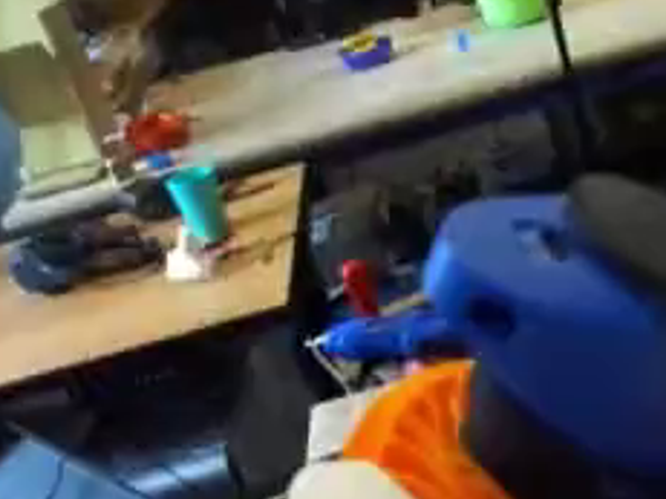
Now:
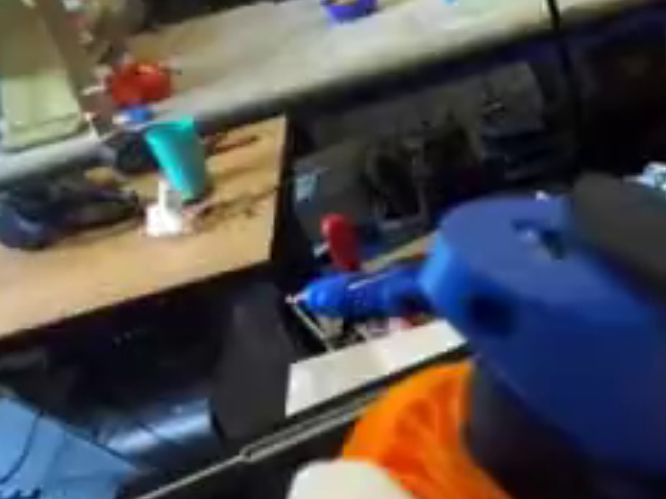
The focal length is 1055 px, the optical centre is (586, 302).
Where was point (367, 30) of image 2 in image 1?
[382, 78]
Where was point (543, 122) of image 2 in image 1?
[552, 168]
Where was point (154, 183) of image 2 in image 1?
[173, 228]
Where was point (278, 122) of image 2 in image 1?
[295, 169]
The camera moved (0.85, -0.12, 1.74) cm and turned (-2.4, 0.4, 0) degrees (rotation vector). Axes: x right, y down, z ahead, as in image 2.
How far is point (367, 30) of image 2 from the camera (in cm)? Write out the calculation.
In image 1: (382, 78)
Lens distortion: small
Without the rotation = (382, 78) rotated by (2.4, -0.4, 0) degrees = (372, 31)
Disparity in x = 372 - 367 = 5 px, too small to triangulate
Depth by eye ≈ 220.5 cm
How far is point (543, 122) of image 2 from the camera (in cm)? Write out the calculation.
In image 1: (552, 168)
Lens distortion: small
Without the rotation = (552, 168) rotated by (2.4, -0.4, 0) degrees = (544, 123)
Disparity in x = 544 - 543 = 1 px, too small to triangulate
Depth by eye ≈ 241.2 cm
